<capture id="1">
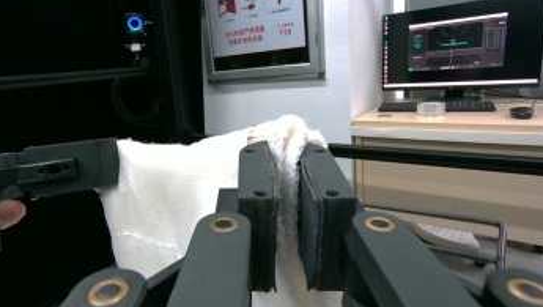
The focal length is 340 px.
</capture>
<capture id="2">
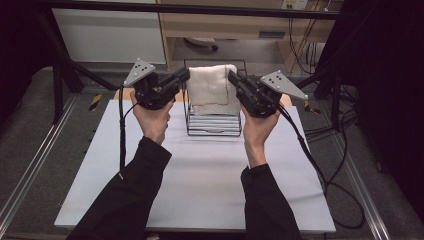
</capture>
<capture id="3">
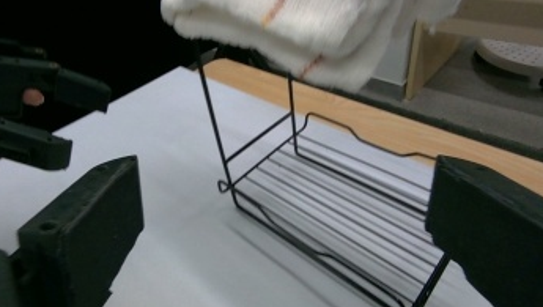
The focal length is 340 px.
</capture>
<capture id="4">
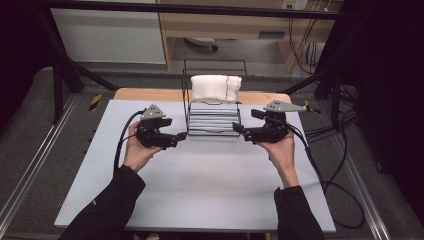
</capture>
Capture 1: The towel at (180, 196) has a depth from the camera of 0.15 m.
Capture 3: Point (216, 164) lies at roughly 0.43 m from the camera.
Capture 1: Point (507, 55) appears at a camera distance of 1.39 m.
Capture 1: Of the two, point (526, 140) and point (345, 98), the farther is point (345, 98).
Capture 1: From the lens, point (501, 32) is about 1.38 m away.
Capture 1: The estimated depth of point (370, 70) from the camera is 1.54 m.
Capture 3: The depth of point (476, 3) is 1.19 m.
